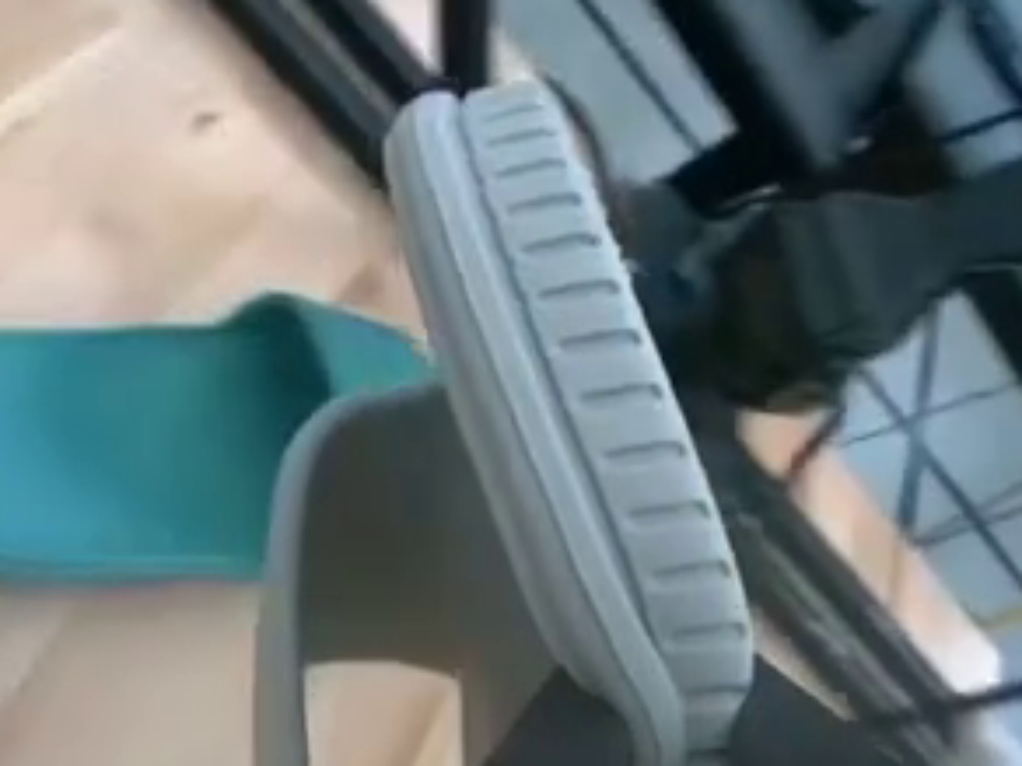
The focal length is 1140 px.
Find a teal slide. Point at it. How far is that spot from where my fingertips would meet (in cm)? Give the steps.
Where the fingertips would meet: at (669, 680), depth ≈ 10.9 cm
Teal slide: at (71, 449), depth ≈ 35.8 cm
Ahead = object depth - fingertip depth = 35.8 - 10.9 = 24.9 cm
Right of the fingertips ≈ -16.5 cm
Down from the fingertips ≈ -3.1 cm
Total distance = √(ahead² + right² + down²) = √(24.9² + (-16.5)² + (-3.1)²) = 30.0 cm
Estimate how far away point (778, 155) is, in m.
0.816
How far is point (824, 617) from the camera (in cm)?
68.7
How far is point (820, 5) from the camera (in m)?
0.857
